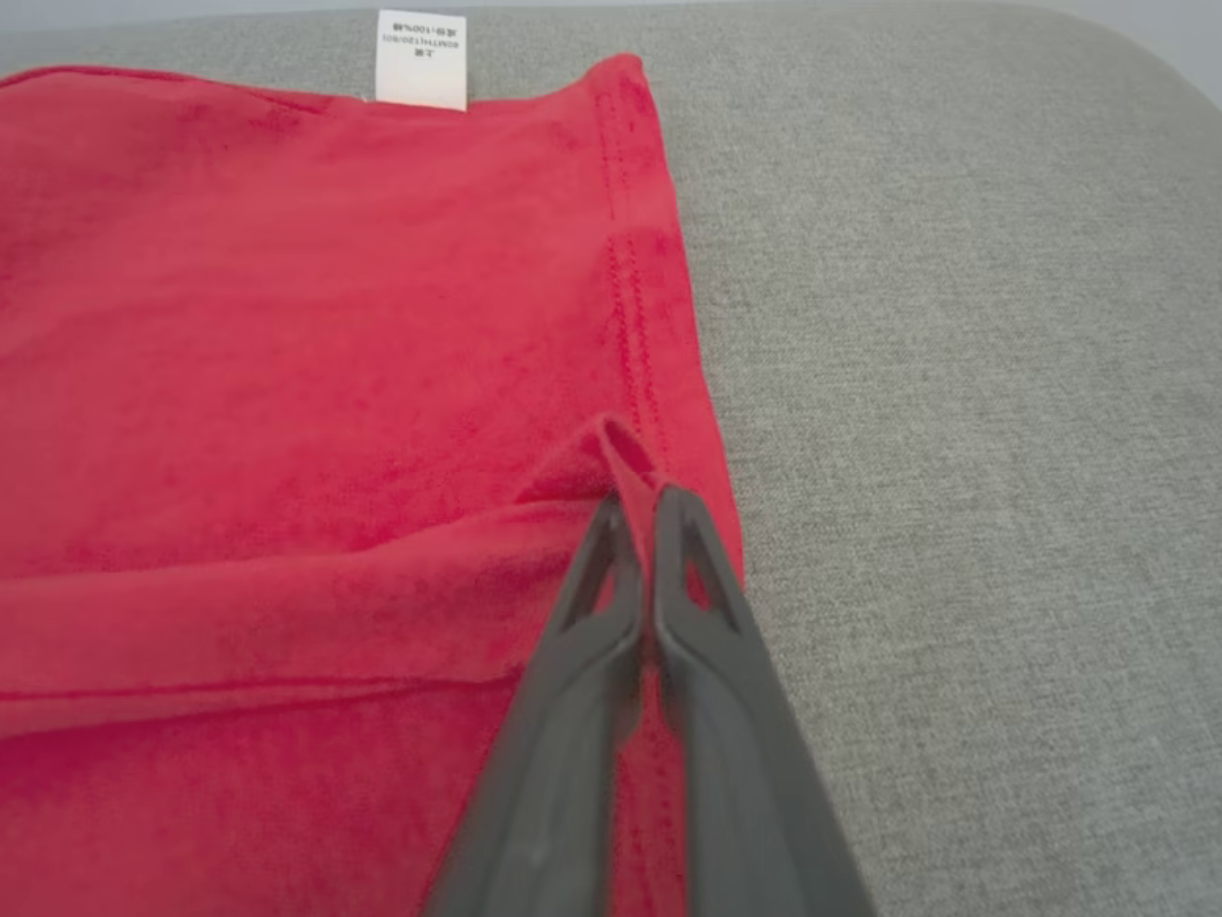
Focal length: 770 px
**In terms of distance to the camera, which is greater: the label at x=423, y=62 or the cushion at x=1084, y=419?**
the label

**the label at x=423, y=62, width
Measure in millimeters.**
26 millimeters

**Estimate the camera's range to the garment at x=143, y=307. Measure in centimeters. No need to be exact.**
18 centimeters

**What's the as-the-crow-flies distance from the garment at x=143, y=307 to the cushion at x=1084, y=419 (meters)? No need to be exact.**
0.22 meters

